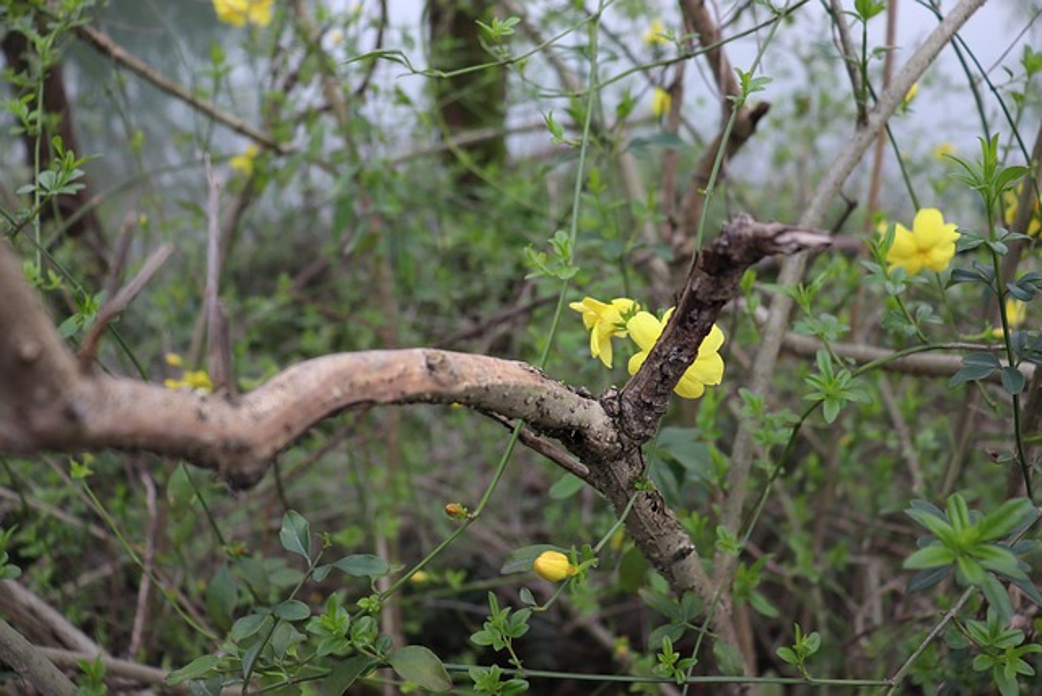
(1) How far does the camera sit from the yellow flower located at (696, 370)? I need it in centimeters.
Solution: Its depth is about 50.3 cm.
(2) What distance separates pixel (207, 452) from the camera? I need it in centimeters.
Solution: Around 36.9 cm.
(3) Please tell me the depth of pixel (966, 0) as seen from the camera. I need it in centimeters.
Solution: I'd say 59.8 cm.
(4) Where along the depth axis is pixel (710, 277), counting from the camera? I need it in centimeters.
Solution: I'd estimate 43.9 cm.
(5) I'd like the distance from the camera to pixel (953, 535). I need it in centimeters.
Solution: Looks like 43.7 cm.
